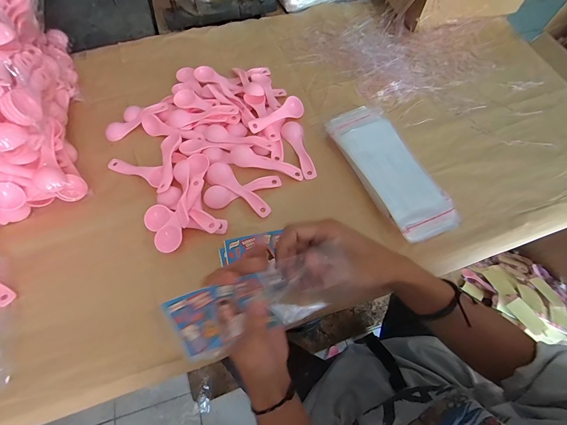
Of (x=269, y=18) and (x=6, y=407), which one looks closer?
(x=6, y=407)

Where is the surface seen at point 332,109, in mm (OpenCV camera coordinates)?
(84, -179, 488)

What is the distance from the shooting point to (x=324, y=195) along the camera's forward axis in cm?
42.7

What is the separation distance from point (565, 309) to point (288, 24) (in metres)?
1.234

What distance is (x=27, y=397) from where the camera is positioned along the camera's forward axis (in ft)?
0.982

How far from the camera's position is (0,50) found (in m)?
0.349

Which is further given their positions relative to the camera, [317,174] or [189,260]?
[317,174]

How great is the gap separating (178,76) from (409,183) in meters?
0.437

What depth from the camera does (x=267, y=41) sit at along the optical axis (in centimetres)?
57.0

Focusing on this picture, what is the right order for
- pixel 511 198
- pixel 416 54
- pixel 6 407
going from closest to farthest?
pixel 6 407
pixel 511 198
pixel 416 54

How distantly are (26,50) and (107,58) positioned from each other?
7.50 inches

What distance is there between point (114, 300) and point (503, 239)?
0.541m

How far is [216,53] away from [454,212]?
0.507 m

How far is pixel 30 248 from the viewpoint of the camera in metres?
0.377

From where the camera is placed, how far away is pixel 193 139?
17.33 inches

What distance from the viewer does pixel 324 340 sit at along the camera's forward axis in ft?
3.785

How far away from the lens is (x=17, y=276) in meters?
0.360

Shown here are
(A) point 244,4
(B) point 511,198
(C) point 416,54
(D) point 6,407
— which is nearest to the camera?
(D) point 6,407

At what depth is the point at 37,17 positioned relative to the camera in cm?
44.9

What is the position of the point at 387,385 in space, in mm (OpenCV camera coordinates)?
(169, 281, 457)

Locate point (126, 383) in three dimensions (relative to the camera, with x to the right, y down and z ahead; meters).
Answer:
(-0.178, 0.194, 0.318)

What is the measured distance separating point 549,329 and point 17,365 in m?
1.296

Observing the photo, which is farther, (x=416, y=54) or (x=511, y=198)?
(x=416, y=54)
